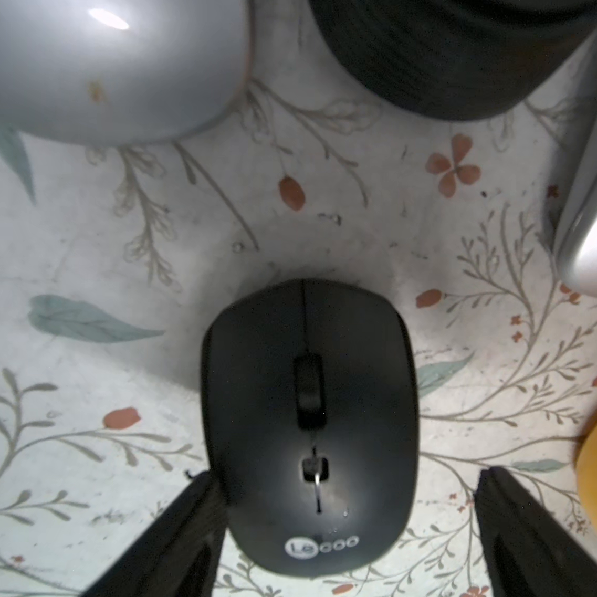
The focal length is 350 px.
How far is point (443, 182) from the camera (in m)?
0.09
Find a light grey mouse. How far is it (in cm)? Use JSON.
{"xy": [94, 57], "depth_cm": 5.7}
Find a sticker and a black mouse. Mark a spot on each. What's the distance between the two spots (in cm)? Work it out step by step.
Sticker: at (301, 547), depth: about 8.8 cm
Black mouse: at (308, 368), depth: about 8.1 cm
Difference in the image plane: about 4.3 cm
Depth difference = 8.8 - 8.1 = 0.7 cm
Straight-line distance = sqrt(difference in the image plane^2 + depth difference^2) = sqrt(4.3^2 + 0.7^2) = 4.4 cm
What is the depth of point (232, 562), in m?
0.14
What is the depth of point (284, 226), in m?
0.09
